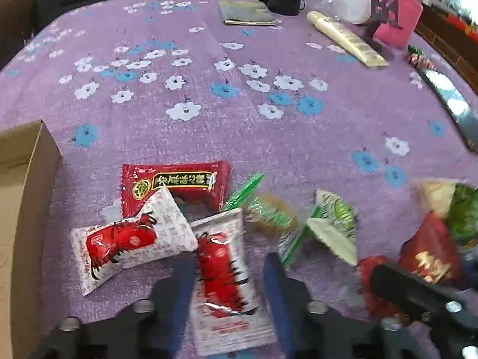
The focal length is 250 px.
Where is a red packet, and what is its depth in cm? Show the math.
Location: (199, 181)
Endpoints: (121, 191), (227, 186)
Apparent size = √((227 − 121)² + (191 − 186)²) = 106 px
Actual size ≈ 6.3 cm
Depth = focal length × actual size ÷ apparent size = 250 × 6.3 ÷ 106 = 14.9 cm
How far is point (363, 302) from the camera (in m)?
0.118
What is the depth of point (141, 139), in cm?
17.2
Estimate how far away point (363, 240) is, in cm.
13.8
